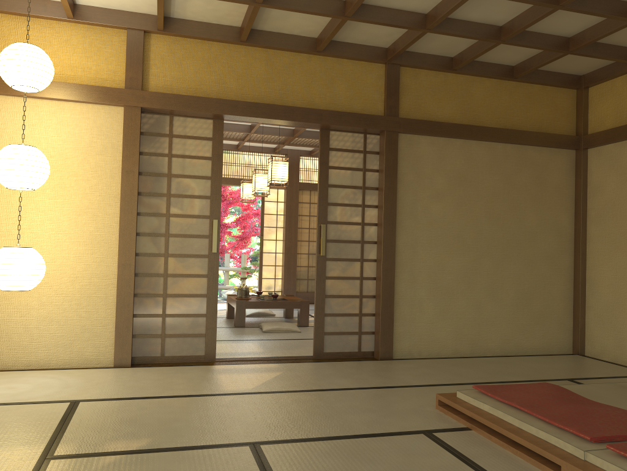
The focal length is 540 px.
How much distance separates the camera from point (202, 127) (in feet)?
16.4

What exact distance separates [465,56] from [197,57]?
2.56 metres

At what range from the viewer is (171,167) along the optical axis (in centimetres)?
492

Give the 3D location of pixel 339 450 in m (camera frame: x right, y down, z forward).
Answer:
(0.13, 1.11, 2.80)

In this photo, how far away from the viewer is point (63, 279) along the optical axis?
14.9 feet

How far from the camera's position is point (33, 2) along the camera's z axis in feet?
14.6

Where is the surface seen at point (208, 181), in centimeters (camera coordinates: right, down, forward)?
(-97, -49, 501)

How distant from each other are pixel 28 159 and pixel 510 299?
4.66 metres

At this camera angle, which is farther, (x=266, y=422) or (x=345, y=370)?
(x=345, y=370)

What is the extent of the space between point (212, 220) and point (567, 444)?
342 centimetres

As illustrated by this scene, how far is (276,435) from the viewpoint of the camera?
301 cm

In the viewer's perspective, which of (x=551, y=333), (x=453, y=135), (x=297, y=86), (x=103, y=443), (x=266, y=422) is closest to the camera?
(x=103, y=443)

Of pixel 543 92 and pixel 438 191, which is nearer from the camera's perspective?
pixel 438 191

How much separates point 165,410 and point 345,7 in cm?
327

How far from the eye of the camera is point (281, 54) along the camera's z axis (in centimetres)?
509

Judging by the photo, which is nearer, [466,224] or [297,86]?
[297,86]

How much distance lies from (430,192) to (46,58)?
3575 millimetres

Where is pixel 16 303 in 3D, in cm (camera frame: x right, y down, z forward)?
(-242, 55, 444)

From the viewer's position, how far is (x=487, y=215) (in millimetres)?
5665

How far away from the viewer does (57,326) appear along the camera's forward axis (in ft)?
14.8

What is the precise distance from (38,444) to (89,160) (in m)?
2.56

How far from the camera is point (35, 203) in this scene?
4488 mm

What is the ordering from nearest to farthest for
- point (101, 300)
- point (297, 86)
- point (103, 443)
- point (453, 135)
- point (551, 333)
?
point (103, 443)
point (101, 300)
point (297, 86)
point (453, 135)
point (551, 333)
